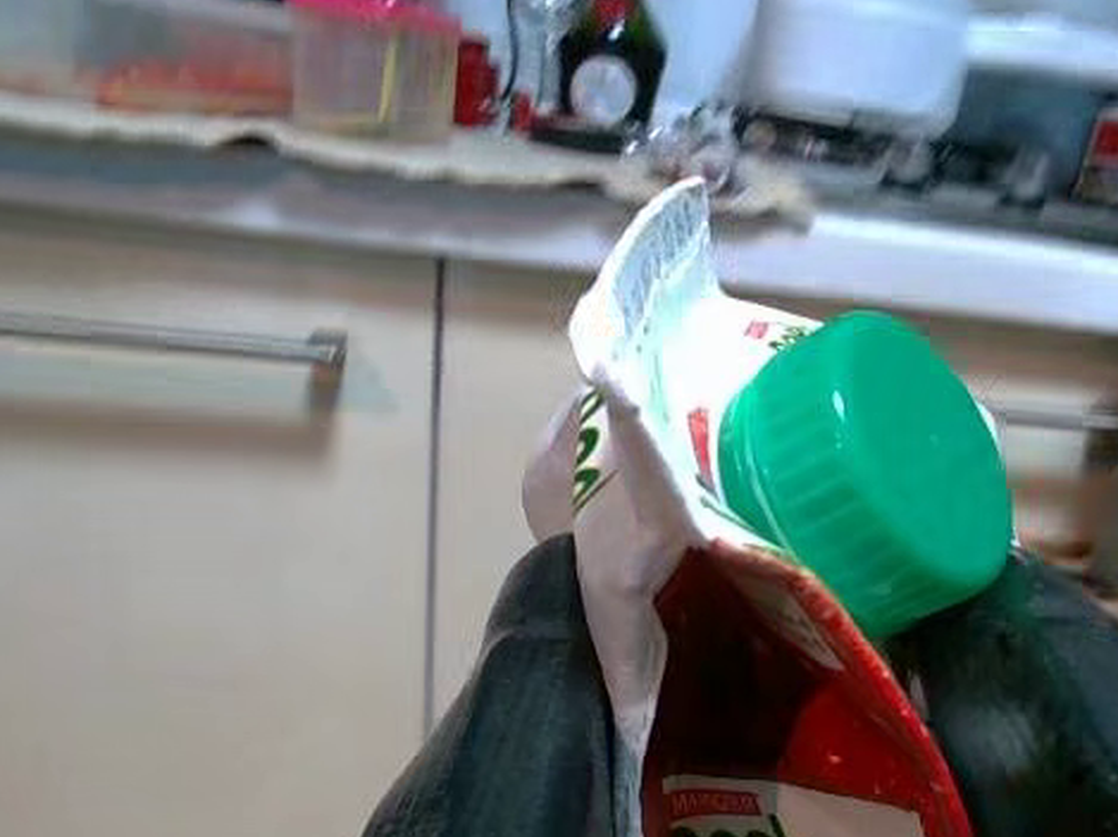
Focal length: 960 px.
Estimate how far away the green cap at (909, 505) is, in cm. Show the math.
Real size ≈ 2.4 cm
Endpoints: (768, 364), (987, 583)
Size in the image = √((987 - 768)² + (583 - 364)²) = 310 px
Depth = focal length × real size / size in the image = 960 × 2.4 / 310 = 7.4 cm
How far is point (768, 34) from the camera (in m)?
0.811
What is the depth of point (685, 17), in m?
0.903
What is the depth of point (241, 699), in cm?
56.3
